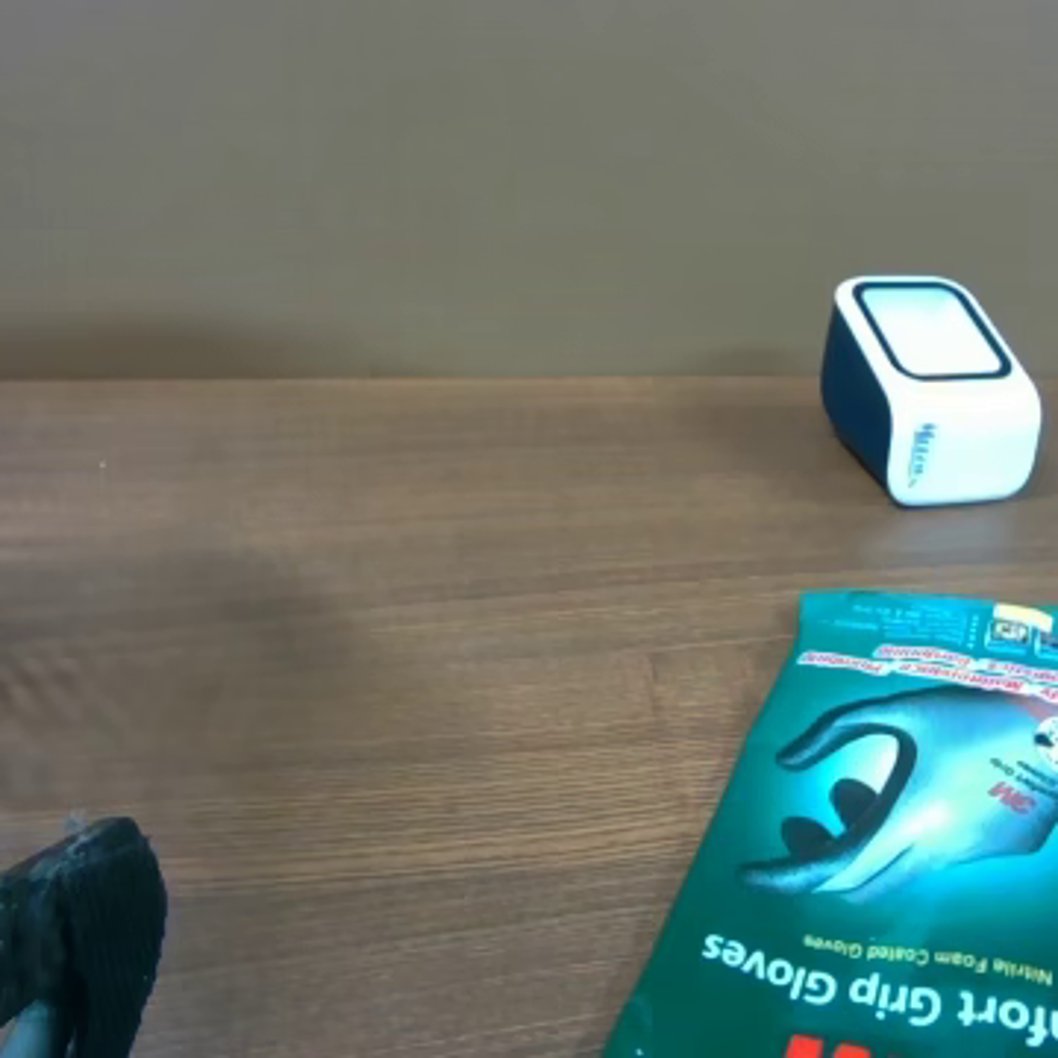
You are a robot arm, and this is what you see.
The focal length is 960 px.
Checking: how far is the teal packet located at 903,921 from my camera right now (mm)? Roughly 264 mm from the viewpoint.
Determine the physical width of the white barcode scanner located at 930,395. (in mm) Roughly 116 mm.
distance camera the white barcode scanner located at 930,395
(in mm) I'd say 486 mm.
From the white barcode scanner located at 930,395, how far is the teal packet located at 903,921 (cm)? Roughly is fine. About 29 cm.
